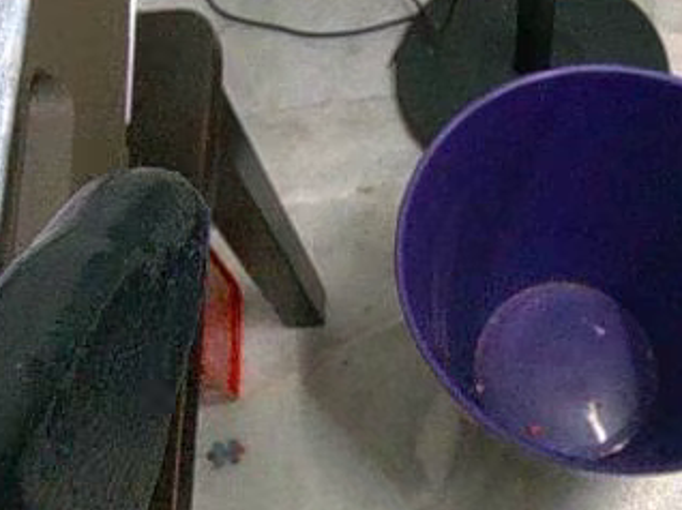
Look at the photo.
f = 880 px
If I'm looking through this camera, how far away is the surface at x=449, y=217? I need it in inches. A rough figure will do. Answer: 25
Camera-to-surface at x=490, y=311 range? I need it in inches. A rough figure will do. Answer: 32
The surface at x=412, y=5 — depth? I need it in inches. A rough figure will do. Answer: 38
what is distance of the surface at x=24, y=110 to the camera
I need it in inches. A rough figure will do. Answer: 11
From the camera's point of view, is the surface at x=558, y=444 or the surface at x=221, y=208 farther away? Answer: surface at x=558, y=444
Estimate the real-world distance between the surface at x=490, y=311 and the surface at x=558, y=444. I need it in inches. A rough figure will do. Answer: 5
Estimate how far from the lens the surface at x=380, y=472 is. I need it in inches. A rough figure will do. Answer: 31
